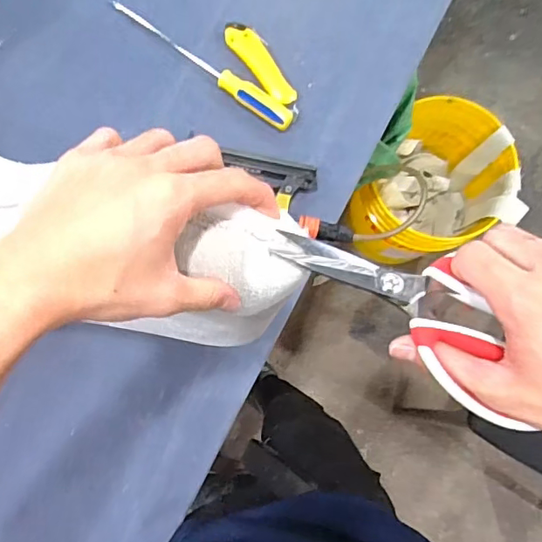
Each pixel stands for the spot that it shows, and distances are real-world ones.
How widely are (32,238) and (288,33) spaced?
63.8cm

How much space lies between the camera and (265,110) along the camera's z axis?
750 mm

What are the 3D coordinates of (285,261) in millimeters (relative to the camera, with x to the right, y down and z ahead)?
(8, -5, 333)

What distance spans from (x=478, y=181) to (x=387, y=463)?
789 mm

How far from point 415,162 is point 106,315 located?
4.188ft

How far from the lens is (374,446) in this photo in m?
1.490

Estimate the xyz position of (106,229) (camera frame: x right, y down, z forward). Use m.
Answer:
(-0.084, -0.020, 0.266)

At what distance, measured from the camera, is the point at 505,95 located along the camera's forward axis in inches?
68.94

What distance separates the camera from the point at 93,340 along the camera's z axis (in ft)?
2.215

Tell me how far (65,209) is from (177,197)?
0.189ft

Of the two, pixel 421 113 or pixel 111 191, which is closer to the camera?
pixel 111 191

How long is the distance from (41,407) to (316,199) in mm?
462

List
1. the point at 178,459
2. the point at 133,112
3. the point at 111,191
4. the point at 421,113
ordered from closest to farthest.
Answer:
the point at 111,191, the point at 178,459, the point at 133,112, the point at 421,113

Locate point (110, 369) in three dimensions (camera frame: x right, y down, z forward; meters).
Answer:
(-0.213, 0.131, 0.674)

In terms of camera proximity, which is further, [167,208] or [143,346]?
[143,346]

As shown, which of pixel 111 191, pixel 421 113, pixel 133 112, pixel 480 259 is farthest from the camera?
pixel 421 113

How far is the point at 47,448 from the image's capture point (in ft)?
2.148

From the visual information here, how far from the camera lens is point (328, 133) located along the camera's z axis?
29.97 inches

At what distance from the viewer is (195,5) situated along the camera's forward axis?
790 millimetres

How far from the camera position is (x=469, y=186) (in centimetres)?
139.4

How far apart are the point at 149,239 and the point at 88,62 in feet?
1.933

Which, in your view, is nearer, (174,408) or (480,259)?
(480,259)

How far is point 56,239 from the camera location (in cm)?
25.9
